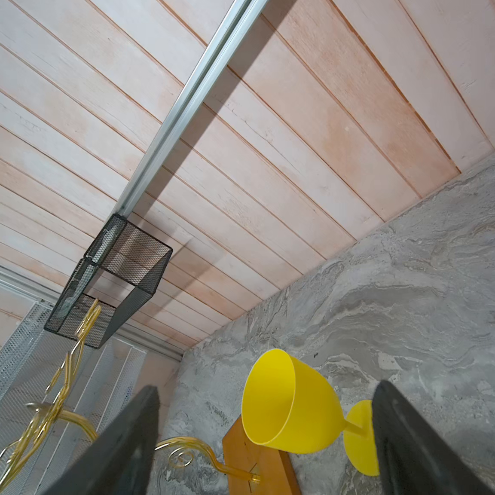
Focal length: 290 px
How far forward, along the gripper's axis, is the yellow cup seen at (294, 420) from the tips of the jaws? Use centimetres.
About 10.2 centimetres.
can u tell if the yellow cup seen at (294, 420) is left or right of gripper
Right.
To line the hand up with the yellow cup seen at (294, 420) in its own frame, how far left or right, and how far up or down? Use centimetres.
Right: 2.8 centimetres / down: 16.7 centimetres.
